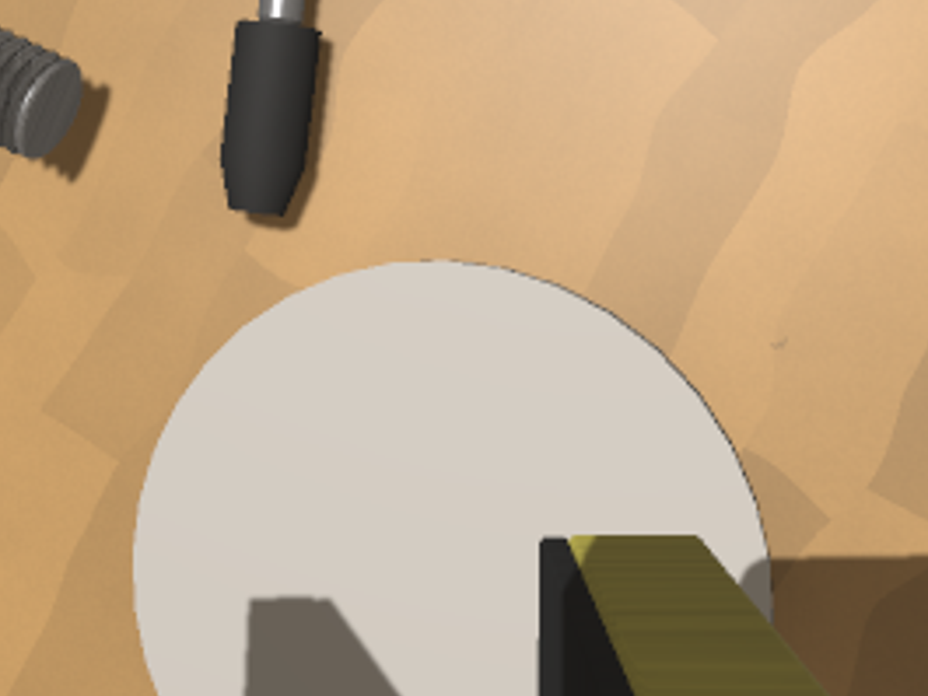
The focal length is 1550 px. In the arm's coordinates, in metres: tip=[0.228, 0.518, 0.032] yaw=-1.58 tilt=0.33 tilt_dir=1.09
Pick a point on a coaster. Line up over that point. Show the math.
Coaster: at (404, 543)
Spot straight below the gripper: (469, 471)
Offset right in the picture ~ -0.009 m
Offset up in the picture ~ -0.010 m
Picture right, in the arm's axes = (cos(yaw), sin(yaw)) = (cos(-1.58), sin(-1.58)) = (-0.009, -1.000)
Picture up, in the arm's axes = (-sin(yaw), cos(yaw)) = (1.000, -0.009)
Move = offset right * picture right + offset up * picture up = -0.009 * (-0.009, -1.000) + (-0.010) * (1.000, -0.009) = (-0.010, 0.009) m
Target = tip + move = (0.228, 0.518) + (-0.010, 0.009) = (0.218, 0.527) m
Distance to move = sqrt((-0.010)**2 + 0.009**2) = 0.013 m
Lined up to begin with (within 0.02 m)? 0.013 < 0.02, so yes
